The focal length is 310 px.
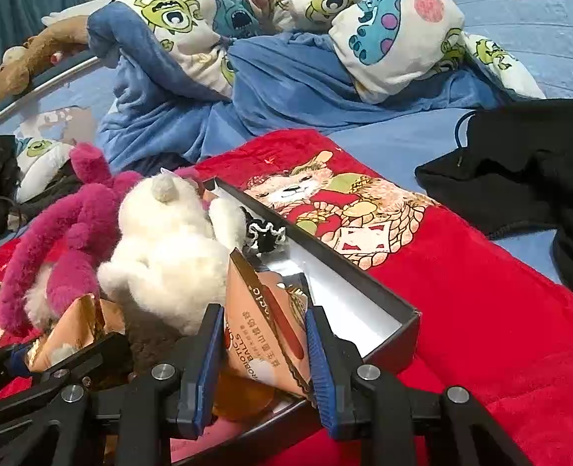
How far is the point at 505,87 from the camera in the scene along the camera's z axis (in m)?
0.495

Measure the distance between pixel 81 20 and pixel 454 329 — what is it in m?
1.399

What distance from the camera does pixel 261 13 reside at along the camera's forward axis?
2.705 ft

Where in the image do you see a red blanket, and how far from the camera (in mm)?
[489,321], 139 mm

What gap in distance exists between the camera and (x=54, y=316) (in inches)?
6.92

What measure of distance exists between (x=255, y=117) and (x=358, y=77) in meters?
0.267

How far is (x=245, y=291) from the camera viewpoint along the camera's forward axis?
103mm

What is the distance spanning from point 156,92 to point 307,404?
29.99 inches

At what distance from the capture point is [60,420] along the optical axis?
0.048 m

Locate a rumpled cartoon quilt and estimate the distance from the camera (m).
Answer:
[265, 22], 0.855 m

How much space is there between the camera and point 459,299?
0.161 meters

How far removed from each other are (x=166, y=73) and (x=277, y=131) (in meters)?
0.309

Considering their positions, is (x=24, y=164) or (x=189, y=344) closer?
(x=189, y=344)

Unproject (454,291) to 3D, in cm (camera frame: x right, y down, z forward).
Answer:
(10.5, 3.5, 16.8)

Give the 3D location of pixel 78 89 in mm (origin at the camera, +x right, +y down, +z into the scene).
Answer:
(-831, -592, 934)

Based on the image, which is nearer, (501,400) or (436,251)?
(501,400)

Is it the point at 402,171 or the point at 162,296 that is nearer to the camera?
the point at 162,296

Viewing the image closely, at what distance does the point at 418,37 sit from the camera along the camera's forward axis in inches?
21.26

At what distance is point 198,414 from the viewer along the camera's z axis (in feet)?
0.207
